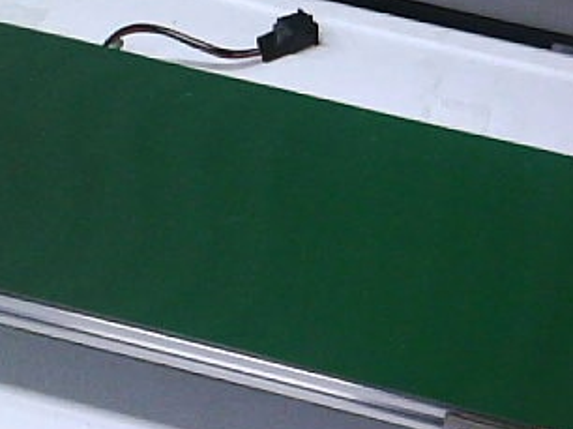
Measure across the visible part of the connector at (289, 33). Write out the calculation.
Actual size ~ 3.7 cm
Opposite edges: (259, 46), (315, 24)
Size in pixels = sqrt((315 - 259)**2 + (46 - 24)**2) = 60 px
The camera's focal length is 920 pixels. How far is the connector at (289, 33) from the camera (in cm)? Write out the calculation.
Distance = focal length * actual size / size in pixels = 920 * 3.7 / 60 = 56.7 cm
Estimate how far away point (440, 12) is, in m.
0.603
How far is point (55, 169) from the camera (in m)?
0.397
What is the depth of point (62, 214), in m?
0.382
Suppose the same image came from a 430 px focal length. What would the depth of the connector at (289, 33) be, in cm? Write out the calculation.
Distance = focal length * actual size / size in pixels = 430 * 3.7 / 60 = 26.5 cm
